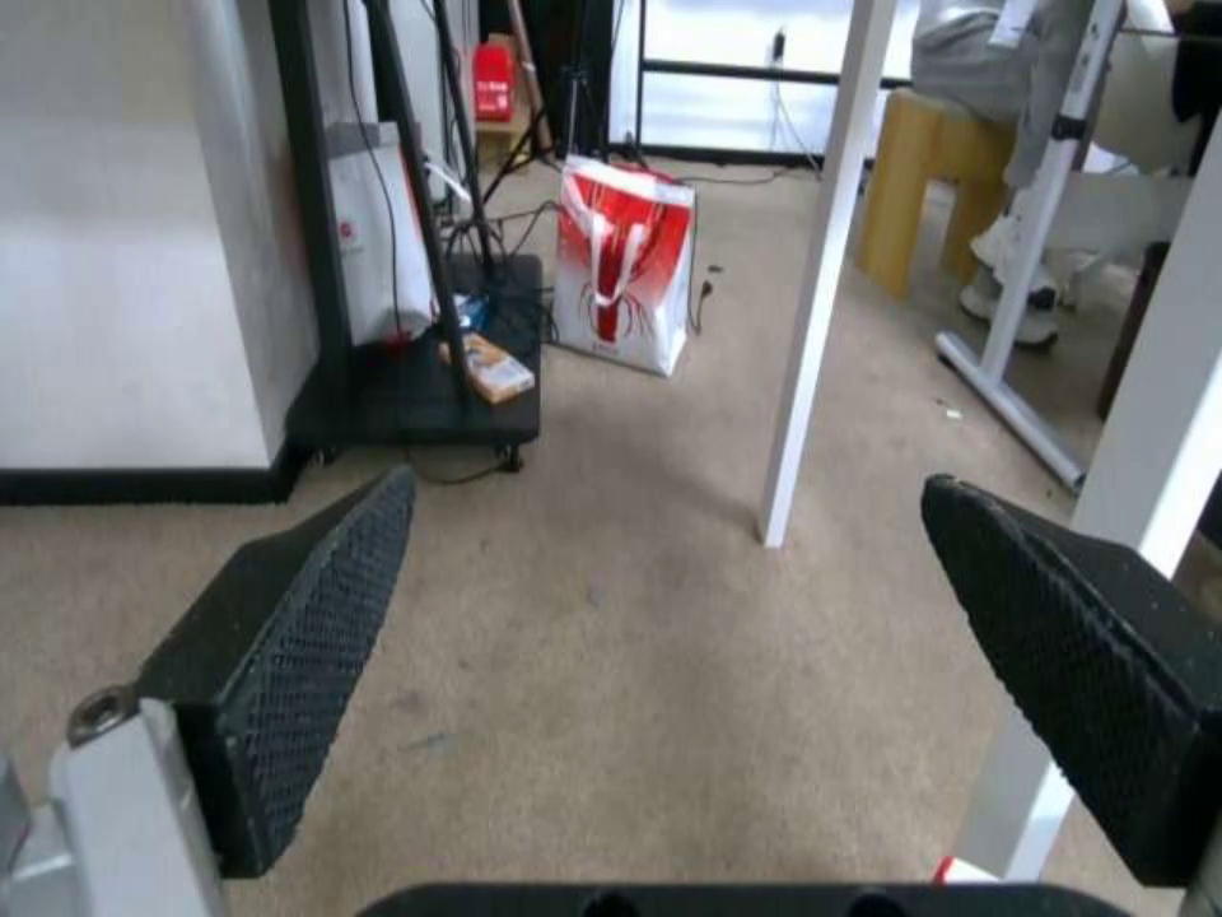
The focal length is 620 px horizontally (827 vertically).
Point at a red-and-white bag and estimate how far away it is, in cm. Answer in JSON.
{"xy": [625, 218], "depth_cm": 127.5}
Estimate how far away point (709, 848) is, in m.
0.645
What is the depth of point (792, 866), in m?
0.630
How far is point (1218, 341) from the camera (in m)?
0.306
